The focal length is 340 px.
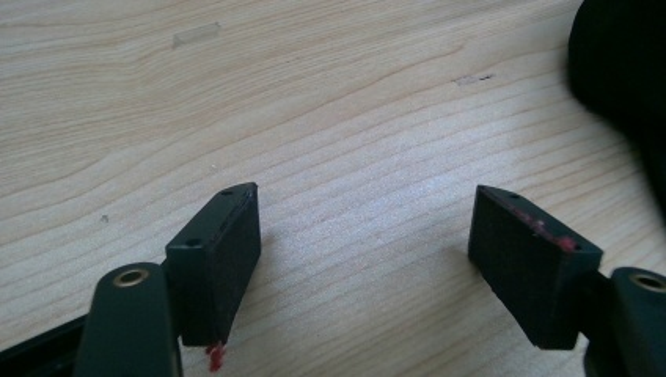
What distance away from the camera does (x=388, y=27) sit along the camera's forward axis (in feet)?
0.53

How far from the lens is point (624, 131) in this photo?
0.13 meters

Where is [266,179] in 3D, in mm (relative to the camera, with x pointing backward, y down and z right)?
(-117, -4, -24)

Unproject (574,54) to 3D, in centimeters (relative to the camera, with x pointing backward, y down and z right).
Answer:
(-14.1, -5.7, 10.1)

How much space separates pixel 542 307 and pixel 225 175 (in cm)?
9.9

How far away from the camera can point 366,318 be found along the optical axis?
0.314ft

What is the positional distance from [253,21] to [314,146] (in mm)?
80

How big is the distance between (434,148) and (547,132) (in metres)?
0.05

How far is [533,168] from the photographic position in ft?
0.40

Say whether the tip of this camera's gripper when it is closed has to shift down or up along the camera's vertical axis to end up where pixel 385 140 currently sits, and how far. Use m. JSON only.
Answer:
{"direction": "up", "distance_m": 0.024}

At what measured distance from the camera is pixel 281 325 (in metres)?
0.09

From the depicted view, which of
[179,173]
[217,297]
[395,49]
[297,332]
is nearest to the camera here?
[217,297]

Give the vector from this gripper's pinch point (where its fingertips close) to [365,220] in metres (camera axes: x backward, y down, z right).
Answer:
(0.002, 0.004, 0.001)

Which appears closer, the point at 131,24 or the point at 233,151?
the point at 233,151

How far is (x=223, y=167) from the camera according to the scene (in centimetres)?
12.0

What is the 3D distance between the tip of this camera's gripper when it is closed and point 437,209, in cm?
2.5

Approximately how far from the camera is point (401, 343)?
0.09 meters

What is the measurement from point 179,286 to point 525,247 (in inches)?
2.72

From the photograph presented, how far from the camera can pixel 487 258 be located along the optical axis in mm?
83

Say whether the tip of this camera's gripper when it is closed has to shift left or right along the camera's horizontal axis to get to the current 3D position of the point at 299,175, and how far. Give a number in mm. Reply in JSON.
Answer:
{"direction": "left", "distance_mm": 22}

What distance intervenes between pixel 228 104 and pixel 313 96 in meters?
0.03

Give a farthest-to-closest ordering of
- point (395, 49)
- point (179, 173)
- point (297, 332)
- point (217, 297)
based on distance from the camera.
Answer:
point (395, 49) > point (179, 173) > point (297, 332) > point (217, 297)

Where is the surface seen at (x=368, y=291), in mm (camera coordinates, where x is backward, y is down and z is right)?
(-99, 30, 10)

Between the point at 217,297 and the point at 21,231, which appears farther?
the point at 21,231

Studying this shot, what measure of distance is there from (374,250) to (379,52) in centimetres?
9.3

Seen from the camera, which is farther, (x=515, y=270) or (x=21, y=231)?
(x=21, y=231)

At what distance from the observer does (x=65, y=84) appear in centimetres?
13.8
